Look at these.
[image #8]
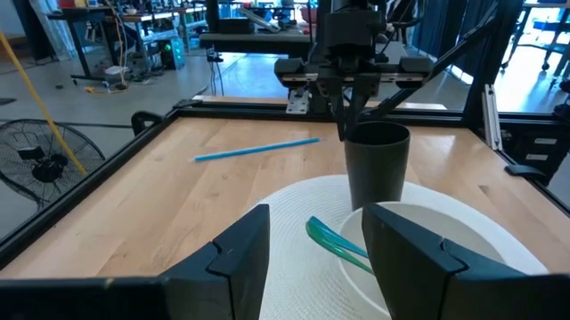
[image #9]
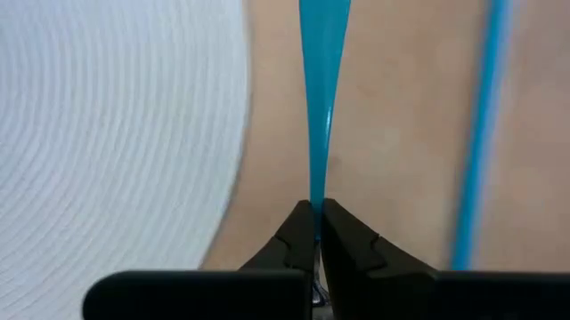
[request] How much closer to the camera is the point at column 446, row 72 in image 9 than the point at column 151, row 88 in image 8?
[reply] 370.4cm
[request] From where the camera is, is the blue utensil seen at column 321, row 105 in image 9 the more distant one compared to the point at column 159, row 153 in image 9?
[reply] no
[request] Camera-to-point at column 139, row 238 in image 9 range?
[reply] 14.5cm
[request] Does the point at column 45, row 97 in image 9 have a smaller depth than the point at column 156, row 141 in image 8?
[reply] yes
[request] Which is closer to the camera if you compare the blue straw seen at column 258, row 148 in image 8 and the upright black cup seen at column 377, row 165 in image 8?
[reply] the upright black cup
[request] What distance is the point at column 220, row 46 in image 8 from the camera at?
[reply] 108.6cm
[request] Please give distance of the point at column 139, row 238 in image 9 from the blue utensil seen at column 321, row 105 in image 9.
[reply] 11.6cm
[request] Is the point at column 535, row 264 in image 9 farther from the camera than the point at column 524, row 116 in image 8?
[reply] no
